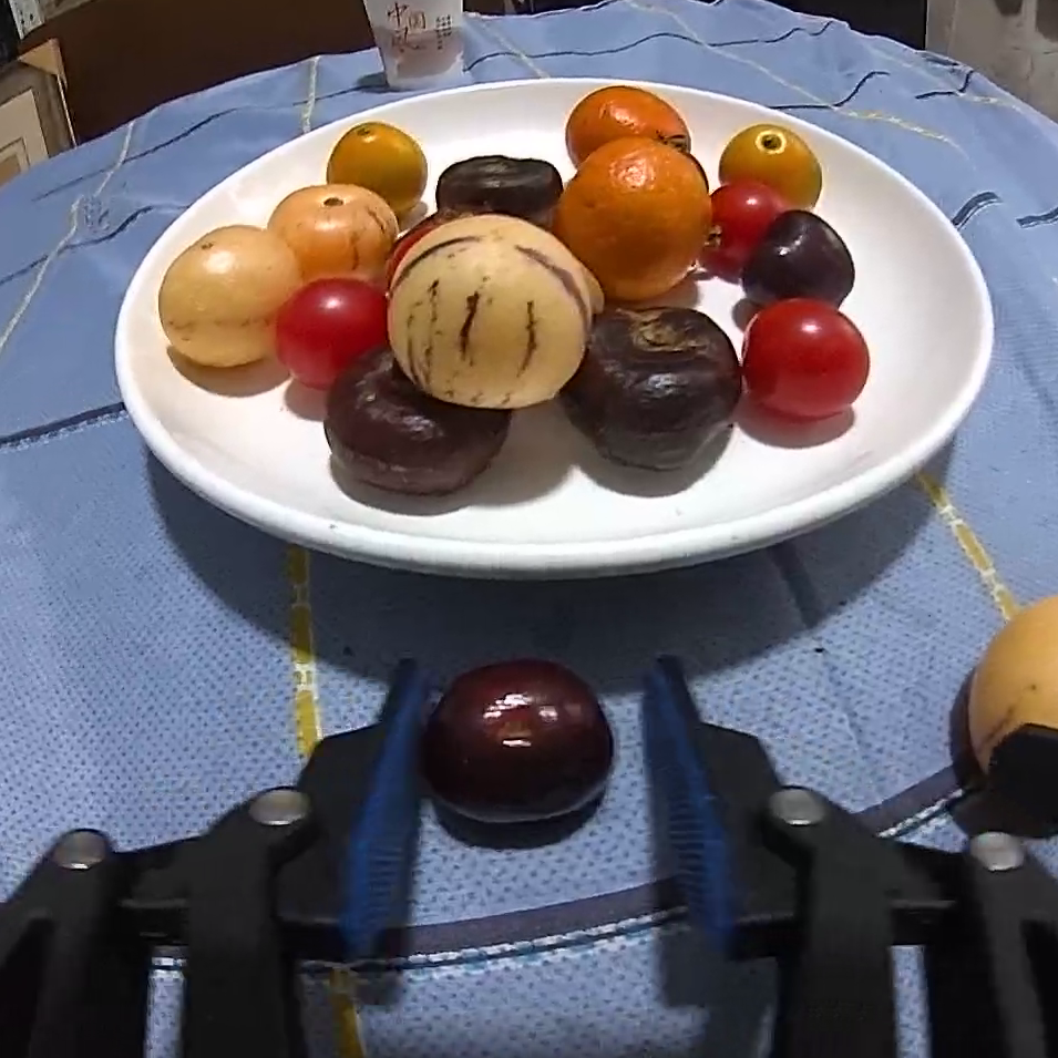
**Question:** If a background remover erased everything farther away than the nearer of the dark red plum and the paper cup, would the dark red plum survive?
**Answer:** yes

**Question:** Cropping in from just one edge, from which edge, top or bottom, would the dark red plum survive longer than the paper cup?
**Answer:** top

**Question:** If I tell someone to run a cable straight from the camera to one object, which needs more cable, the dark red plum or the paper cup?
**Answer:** the paper cup

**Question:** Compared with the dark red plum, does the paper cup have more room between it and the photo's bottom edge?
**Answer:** yes

